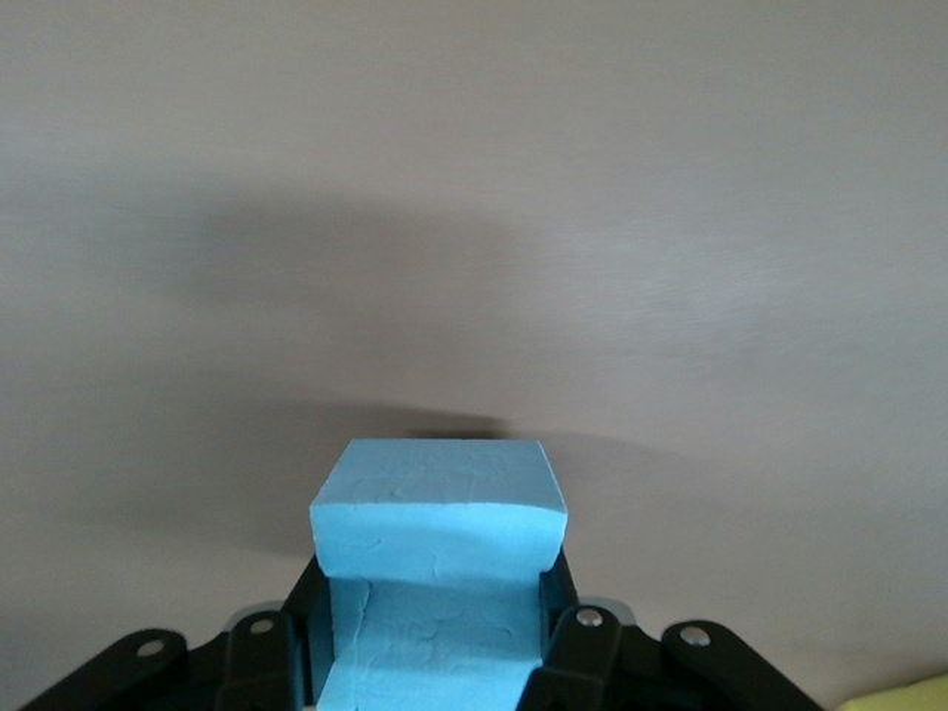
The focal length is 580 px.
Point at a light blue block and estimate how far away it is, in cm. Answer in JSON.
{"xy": [439, 532], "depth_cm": 13.1}
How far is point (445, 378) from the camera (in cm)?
20.9
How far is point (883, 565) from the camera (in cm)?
22.3
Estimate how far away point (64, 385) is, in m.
0.21
